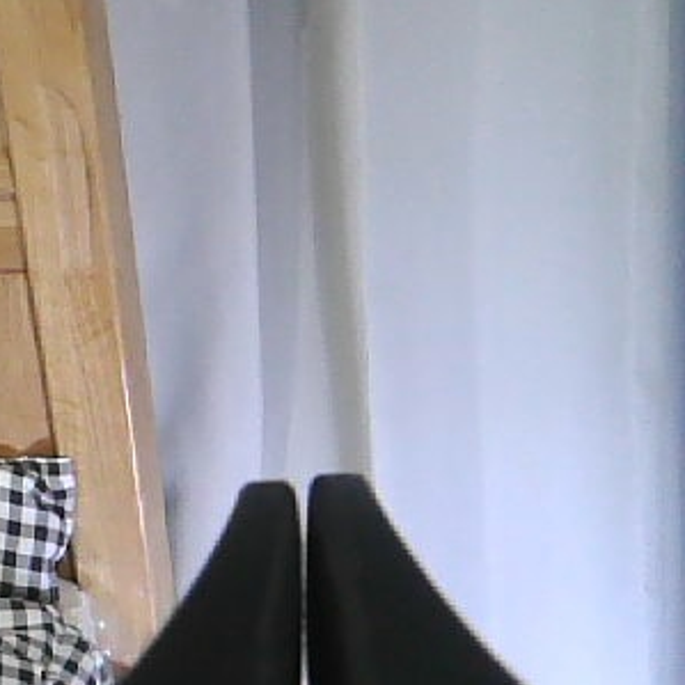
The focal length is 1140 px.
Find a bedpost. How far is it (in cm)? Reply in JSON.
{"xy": [81, 232], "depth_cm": 75.8}
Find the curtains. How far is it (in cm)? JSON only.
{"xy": [550, 232], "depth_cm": 85.1}
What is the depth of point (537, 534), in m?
0.91
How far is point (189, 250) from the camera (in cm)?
89.5
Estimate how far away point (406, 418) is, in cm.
86.1
